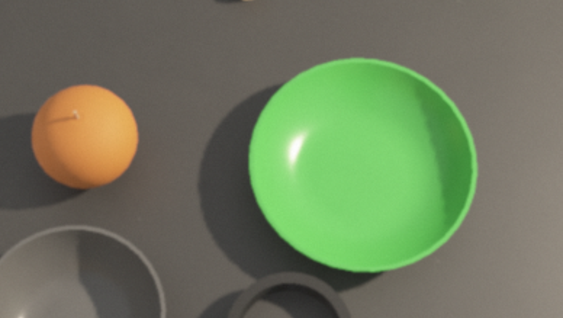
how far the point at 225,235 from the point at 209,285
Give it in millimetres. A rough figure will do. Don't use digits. forty millimetres
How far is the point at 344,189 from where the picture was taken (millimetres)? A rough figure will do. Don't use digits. seven hundred eighty-five millimetres
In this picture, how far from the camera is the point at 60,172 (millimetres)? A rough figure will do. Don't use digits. seven hundred thirty-seven millimetres
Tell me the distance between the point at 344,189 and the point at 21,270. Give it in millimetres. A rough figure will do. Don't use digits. two hundred forty-eight millimetres
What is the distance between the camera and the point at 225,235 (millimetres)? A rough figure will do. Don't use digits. seven hundred seventy-four millimetres
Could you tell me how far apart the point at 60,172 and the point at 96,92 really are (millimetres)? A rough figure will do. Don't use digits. sixty-four millimetres
